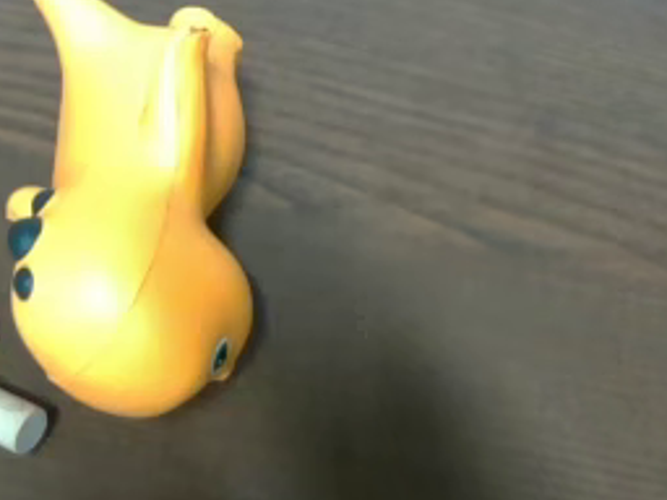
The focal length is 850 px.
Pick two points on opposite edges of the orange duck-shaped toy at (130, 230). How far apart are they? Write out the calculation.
True size ≈ 12.1 cm
Opposite edges: (130, 19), (130, 415)
Size in the image = 415 − 19 = 396 px
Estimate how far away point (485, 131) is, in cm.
35.2
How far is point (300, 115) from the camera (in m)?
0.341
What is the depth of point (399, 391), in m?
0.286
